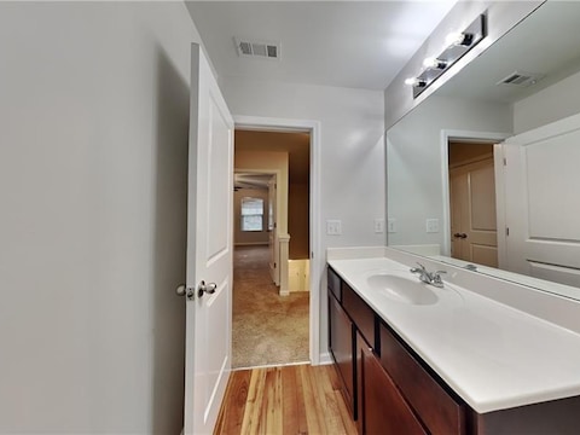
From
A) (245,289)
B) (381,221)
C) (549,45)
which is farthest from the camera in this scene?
(245,289)

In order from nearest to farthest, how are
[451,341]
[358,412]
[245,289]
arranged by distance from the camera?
[451,341]
[358,412]
[245,289]

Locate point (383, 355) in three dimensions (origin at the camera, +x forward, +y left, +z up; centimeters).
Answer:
(95, -36, -53)

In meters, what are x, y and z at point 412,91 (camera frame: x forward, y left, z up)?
(1.68, -0.85, 0.86)

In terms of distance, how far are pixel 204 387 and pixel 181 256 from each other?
0.64m

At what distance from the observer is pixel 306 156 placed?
4.22m

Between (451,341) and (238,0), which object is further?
(238,0)

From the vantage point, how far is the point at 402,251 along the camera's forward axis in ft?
5.93

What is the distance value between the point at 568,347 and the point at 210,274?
1.36m

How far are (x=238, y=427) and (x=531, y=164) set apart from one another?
76.4 inches

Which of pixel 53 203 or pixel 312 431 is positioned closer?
pixel 53 203

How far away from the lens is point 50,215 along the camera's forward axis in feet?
1.95

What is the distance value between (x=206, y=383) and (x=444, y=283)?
1319 mm

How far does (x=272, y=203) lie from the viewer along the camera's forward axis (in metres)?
4.37

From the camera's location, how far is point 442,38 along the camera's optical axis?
4.50 feet

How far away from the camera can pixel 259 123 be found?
1.97 metres

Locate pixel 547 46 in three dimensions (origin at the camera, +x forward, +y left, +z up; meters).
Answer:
(0.91, -1.00, 0.66)

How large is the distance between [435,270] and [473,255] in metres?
0.23

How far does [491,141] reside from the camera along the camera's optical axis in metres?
1.17

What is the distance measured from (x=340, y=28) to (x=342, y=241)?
4.64 feet

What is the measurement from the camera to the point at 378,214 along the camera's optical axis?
2.06m

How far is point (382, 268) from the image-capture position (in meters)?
1.72

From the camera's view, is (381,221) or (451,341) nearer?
(451,341)
